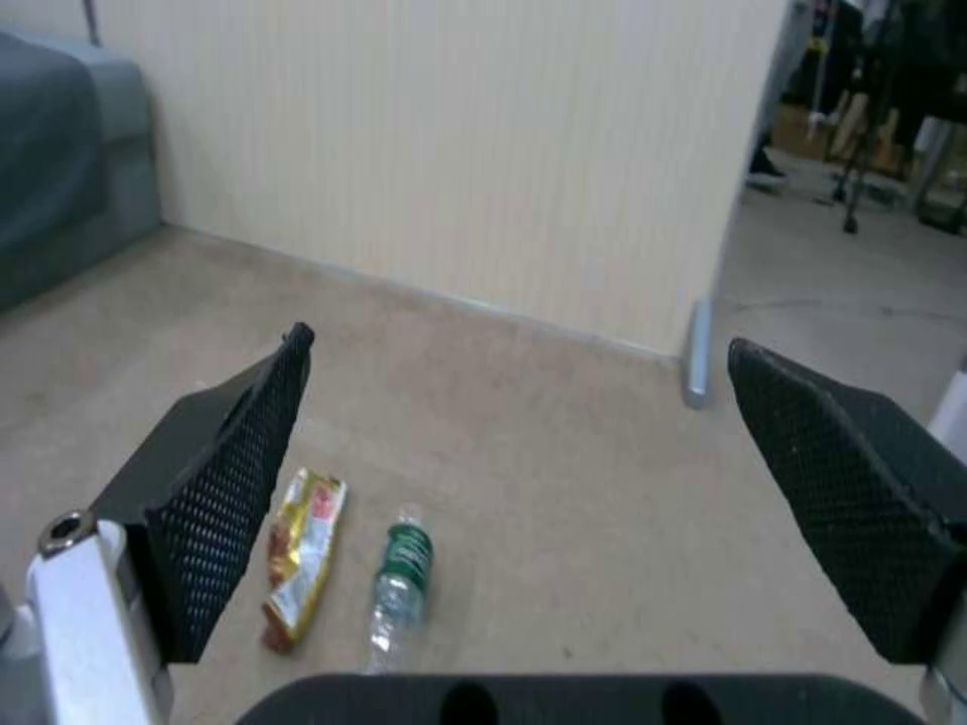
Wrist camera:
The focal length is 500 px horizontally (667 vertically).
Q1. Quick check: the wrapper at (302,554) wider than 2 inches? True or false?
A1. true

Q2. Depth to the wrapper at (302,554), please.
A2. 22.8 inches

Q3. At what distance from the camera does the bottle at (401,579) appear?
A3. 20.5 inches

